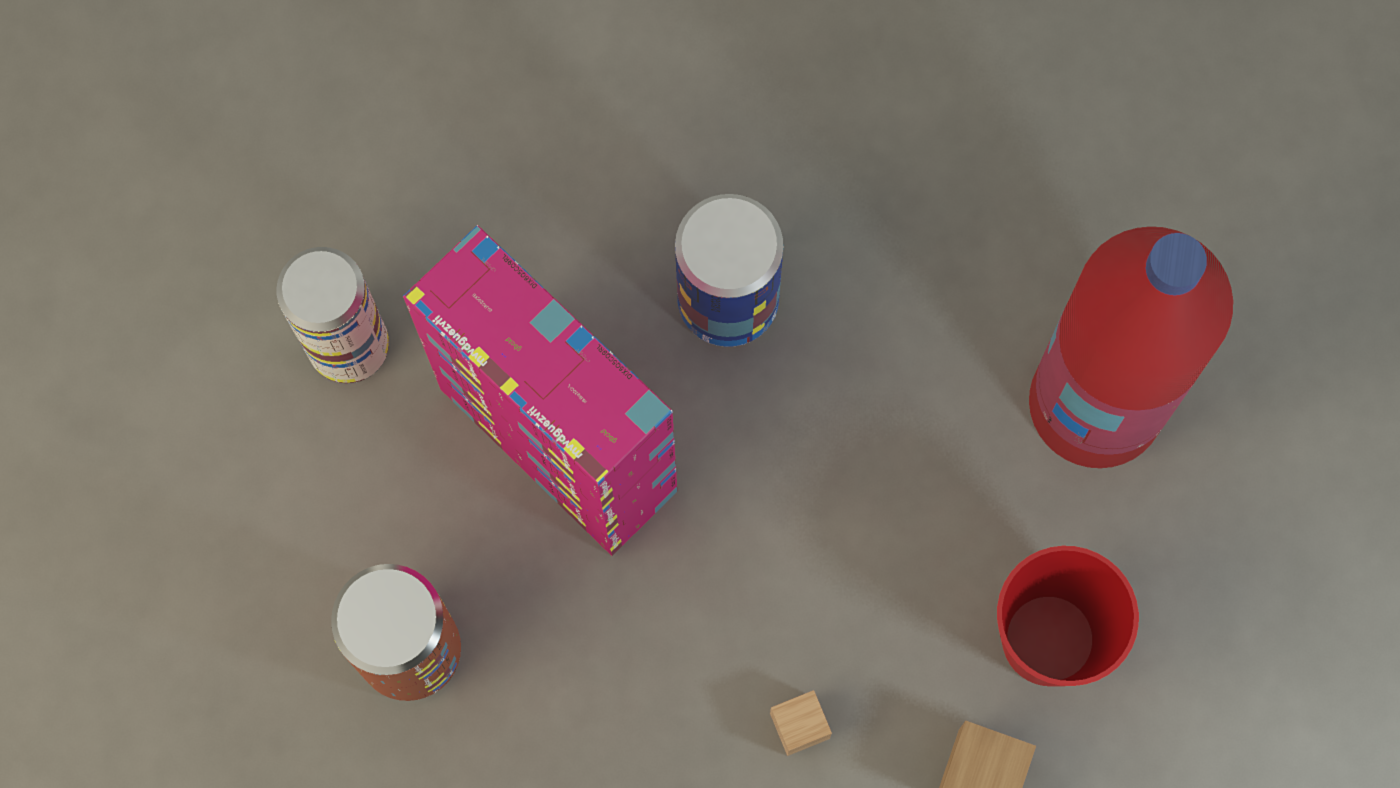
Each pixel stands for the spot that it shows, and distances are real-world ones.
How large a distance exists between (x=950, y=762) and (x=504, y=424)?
0.341 m

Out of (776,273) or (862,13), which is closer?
(776,273)

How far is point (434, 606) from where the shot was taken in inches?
61.63

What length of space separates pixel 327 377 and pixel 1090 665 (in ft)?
1.701

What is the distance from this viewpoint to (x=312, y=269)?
1.604 metres

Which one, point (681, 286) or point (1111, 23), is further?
point (1111, 23)

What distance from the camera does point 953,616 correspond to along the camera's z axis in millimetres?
1686

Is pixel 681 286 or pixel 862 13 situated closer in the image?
pixel 681 286

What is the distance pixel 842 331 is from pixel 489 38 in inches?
12.21

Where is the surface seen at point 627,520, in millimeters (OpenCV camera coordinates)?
(-45, 78, 1643)

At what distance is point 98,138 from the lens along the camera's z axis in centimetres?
176.7

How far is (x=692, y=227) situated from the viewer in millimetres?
1622

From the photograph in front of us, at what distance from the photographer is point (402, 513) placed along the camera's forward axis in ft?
5.590

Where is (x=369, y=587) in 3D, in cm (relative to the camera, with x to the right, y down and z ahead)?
(-19.5, 11.4, 156.8)

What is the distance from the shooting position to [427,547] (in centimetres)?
169.8

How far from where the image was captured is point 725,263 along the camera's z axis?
161.6 centimetres

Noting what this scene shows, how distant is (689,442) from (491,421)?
0.465ft

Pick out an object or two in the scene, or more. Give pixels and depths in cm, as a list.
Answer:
- block [800, 723]: 164.1 cm
- cup [1066, 617]: 168.1 cm
